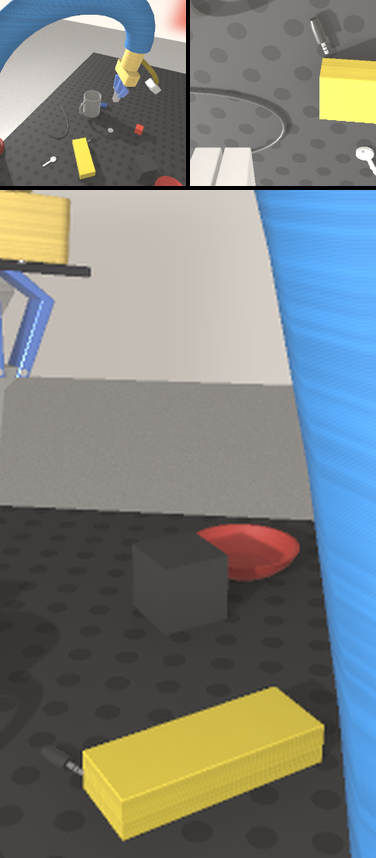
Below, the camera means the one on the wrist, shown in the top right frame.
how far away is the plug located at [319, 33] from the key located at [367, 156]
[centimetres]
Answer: 17.3
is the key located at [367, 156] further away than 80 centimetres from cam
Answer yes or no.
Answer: no
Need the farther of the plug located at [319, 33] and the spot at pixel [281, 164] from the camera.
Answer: spot at pixel [281, 164]
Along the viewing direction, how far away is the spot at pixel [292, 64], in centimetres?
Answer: 33.2
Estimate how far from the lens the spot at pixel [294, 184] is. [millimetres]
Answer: 468
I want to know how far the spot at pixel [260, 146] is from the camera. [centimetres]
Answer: 42.6
